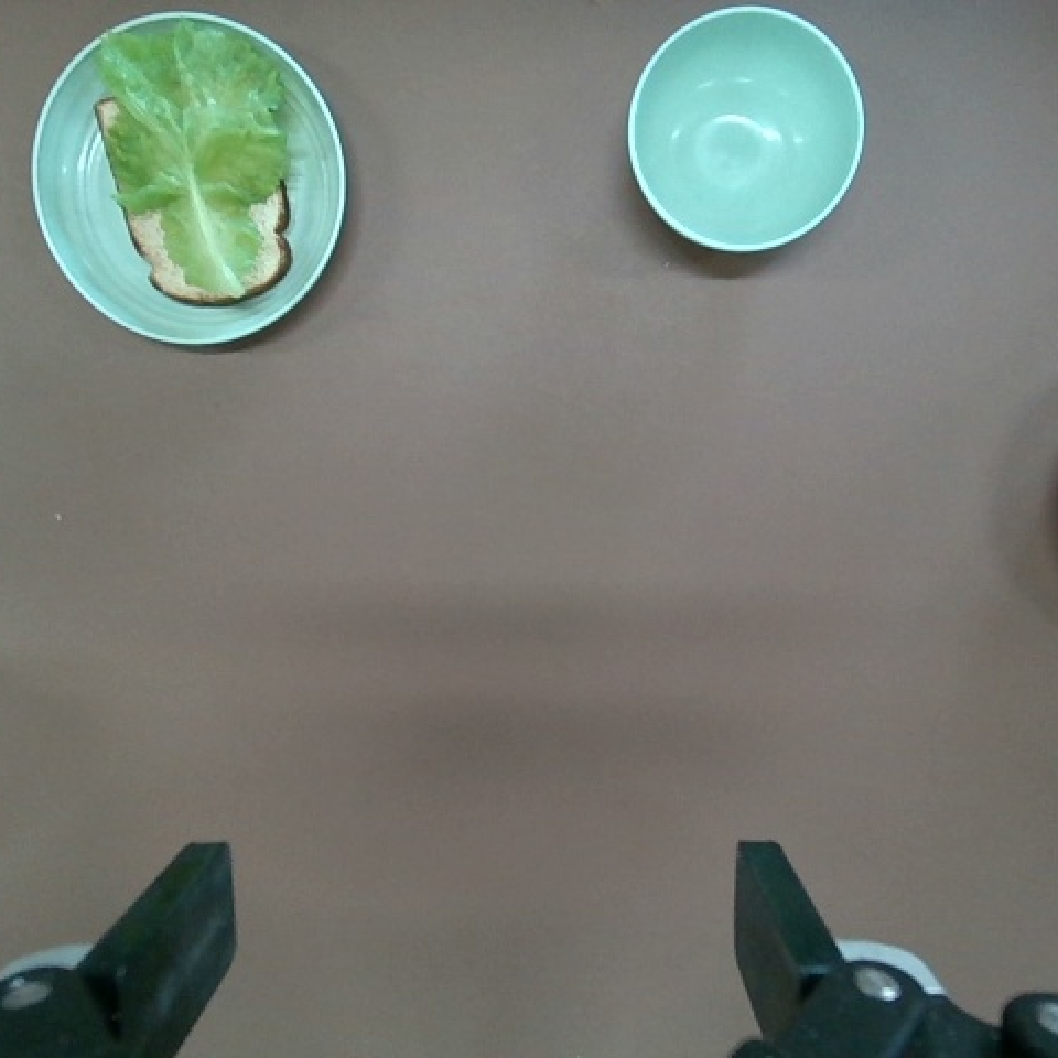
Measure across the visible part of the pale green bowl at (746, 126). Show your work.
Real size ~ 13.6 cm
Edge pixels: (629, 128), (862, 128)
Size in pixels = 862 - 629 = 233 px
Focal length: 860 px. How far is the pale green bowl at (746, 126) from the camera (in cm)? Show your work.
Depth = focal length * real size / size in pixels = 860 * 13.6 / 233 = 50.2 cm
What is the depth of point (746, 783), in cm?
59.2
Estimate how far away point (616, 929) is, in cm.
61.0
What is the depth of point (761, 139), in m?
0.527
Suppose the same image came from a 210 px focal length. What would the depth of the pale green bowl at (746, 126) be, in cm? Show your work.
Depth = focal length * real size / size in pixels = 210 * 13.6 / 233 = 12.3 cm
